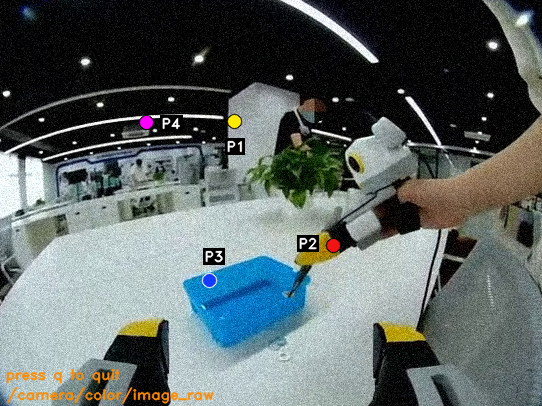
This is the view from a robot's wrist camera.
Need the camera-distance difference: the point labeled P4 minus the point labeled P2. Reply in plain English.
Depth difference is 163.4in.

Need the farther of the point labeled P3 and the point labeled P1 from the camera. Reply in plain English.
That's the point labeled P1.

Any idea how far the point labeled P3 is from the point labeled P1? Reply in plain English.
Looks like 144.4in.

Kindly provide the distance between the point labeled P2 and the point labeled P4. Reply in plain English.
Best guess: 225.9in.

